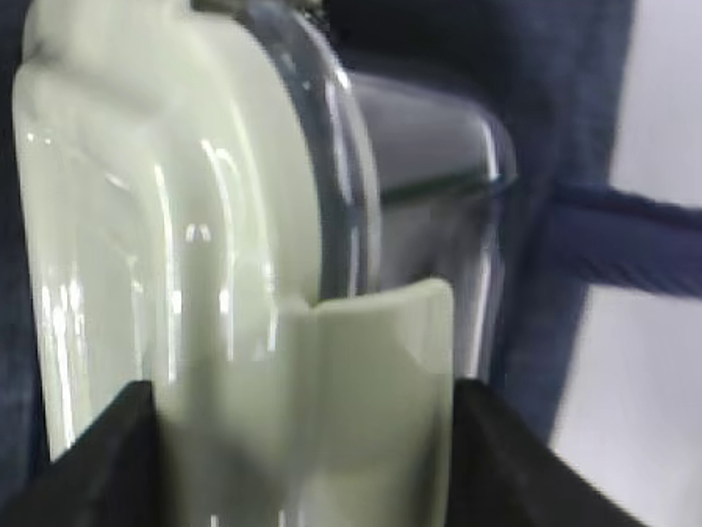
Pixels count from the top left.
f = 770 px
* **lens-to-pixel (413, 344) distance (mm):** 95
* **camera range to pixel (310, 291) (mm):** 90
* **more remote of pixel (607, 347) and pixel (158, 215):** pixel (607, 347)
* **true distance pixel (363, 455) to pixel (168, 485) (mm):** 29
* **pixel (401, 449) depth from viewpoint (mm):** 99
